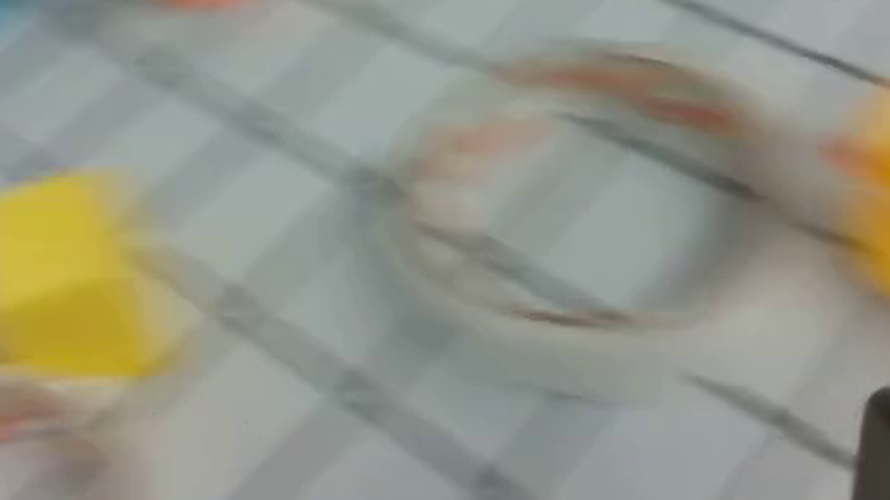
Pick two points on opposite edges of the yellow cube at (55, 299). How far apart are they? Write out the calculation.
Physical size ≈ 4.4 cm
Opposite edges: (25, 184), (76, 377)
Apparent size = √((76 − 25)² + (377 − 184)²) = 200 px
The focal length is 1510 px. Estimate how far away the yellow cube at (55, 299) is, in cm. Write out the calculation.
Distance from the camera = focal length × physical size / apparent size = 1510 × 4.4 / 200 = 33.2 cm
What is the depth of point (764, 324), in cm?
31.6
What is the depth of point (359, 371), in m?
0.333
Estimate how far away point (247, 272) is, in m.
0.361
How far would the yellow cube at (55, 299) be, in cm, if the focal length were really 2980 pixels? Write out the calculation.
Distance from the camera = focal length × physical size / apparent size = 2980 × 4.4 / 200 = 65.6 cm
